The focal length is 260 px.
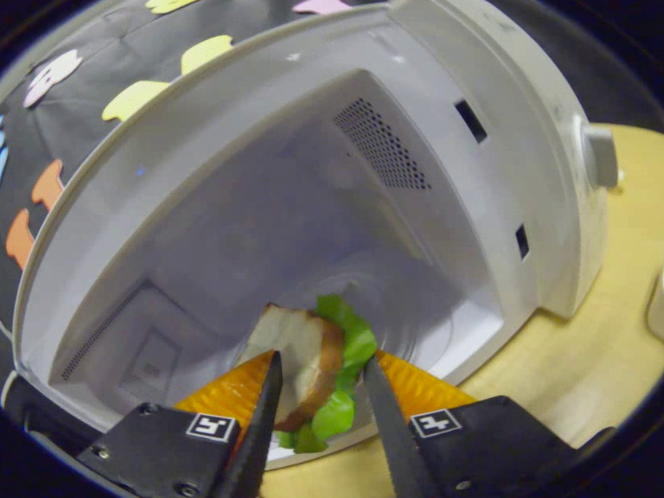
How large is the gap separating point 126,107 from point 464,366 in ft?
2.430

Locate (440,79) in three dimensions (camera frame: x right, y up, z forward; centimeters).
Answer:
(4.7, 8.0, 7.6)

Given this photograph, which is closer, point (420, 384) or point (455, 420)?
point (455, 420)

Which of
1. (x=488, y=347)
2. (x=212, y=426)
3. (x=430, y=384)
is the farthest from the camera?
(x=488, y=347)

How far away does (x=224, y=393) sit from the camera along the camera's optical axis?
3.06 inches

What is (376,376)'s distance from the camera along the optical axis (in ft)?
0.333

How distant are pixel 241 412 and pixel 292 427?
47mm

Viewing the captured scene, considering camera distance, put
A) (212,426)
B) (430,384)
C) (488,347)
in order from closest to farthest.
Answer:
(212,426)
(430,384)
(488,347)

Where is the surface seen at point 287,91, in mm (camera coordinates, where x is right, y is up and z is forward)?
(-13, 56, 65)

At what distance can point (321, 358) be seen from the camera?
0.105m

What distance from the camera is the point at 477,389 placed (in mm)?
151

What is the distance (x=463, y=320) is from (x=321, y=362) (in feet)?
0.465

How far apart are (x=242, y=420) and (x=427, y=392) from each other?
69 mm

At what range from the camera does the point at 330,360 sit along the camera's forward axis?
0.345 ft

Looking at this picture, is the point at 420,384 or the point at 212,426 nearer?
the point at 212,426

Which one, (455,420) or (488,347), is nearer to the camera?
(455,420)

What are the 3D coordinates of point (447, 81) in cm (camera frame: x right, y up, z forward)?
(5.0, 8.0, 7.7)

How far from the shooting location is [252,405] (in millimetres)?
73

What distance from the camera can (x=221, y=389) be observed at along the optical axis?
80mm

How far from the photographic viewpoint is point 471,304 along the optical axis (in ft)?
0.619

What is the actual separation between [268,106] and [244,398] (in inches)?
4.55

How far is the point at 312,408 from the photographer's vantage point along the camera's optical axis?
0.317 ft

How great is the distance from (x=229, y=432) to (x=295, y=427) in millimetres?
63
